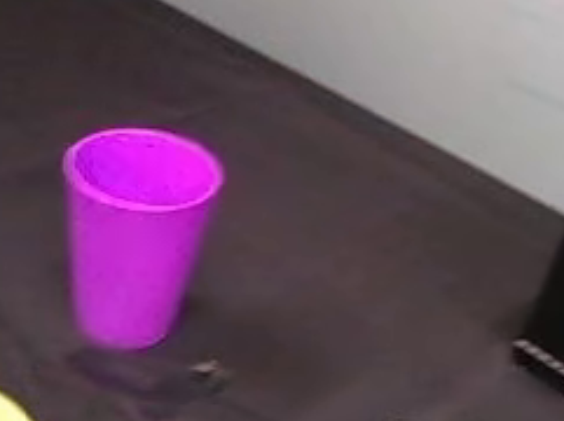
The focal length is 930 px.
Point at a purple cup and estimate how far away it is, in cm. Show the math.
Position in the image: (141, 183)
Edge pixels: (143, 129), (143, 347)
Span in pixels = 347 - 129 = 218 px
Actual span ~ 9.6 cm
Depth = focal length * actual span / span in pixels = 930 * 9.6 / 218 = 41.0 cm
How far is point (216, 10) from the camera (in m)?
1.130
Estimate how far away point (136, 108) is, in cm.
60.7
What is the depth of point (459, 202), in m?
0.550
